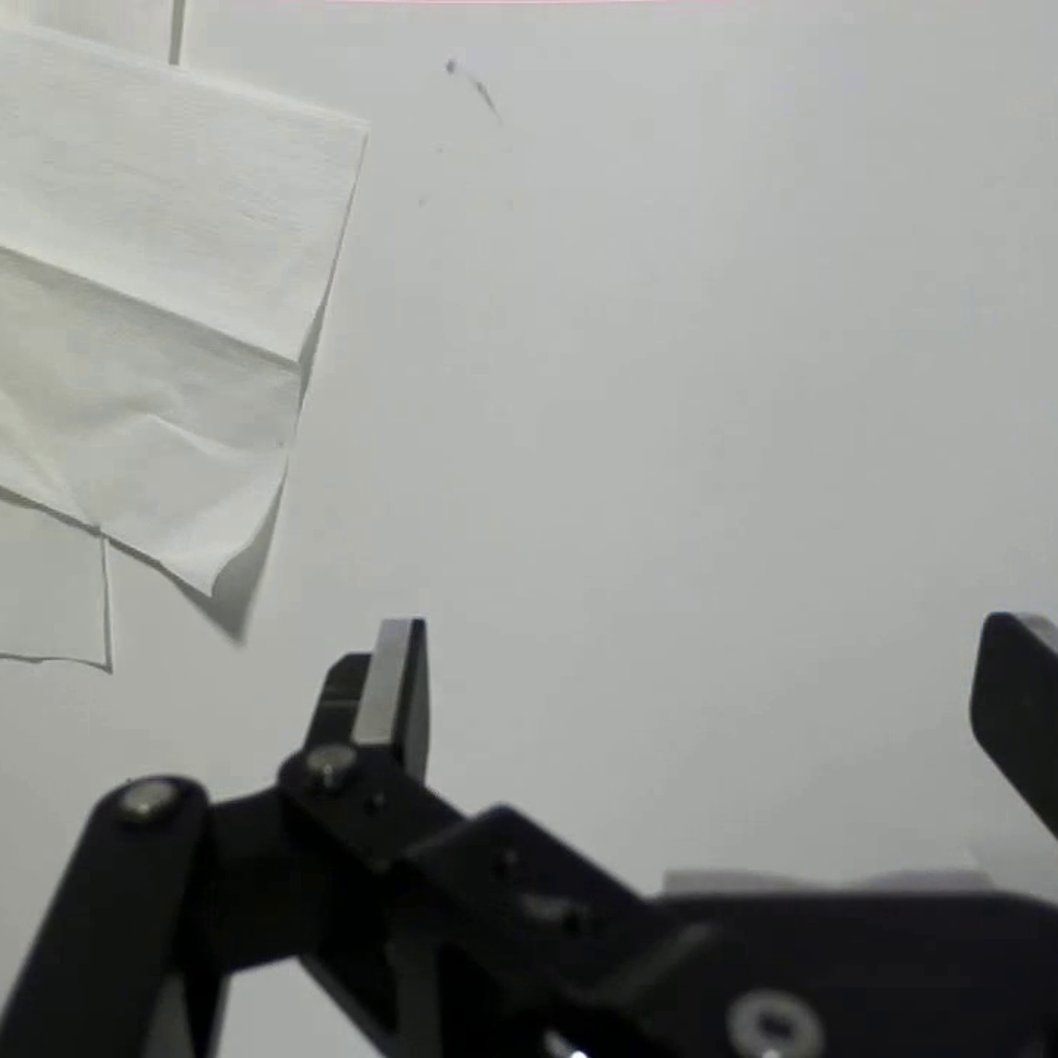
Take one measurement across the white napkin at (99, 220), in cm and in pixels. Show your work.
Physical size ≈ 15.9 cm
Opposite edges: (21, 494), (145, 62)
Size in the image = √((145 − 21)² + (494 − 62)²) = 449 px
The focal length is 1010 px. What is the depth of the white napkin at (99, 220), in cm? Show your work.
Depth = focal length × physical size / size in the image = 1010 × 15.9 / 449 = 35.8 cm
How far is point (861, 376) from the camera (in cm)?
24.4
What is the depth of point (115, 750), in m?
0.375
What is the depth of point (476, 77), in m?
0.276
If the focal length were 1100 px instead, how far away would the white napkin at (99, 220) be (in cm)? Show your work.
Depth = focal length × physical size / size in the image = 1100 × 15.9 / 449 = 39.0 cm
